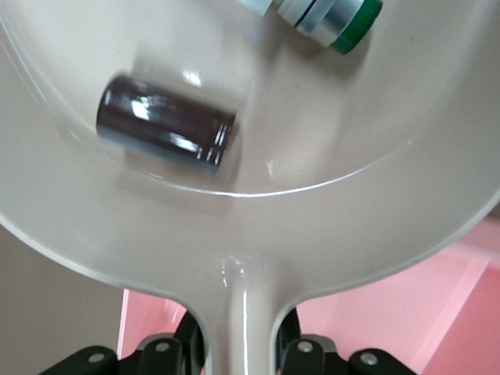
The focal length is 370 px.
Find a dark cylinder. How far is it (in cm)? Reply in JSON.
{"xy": [164, 136], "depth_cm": 16.1}
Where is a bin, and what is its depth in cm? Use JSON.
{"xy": [488, 322], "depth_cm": 32.8}
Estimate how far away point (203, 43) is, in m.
0.151
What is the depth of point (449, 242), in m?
0.126
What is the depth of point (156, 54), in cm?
15.2
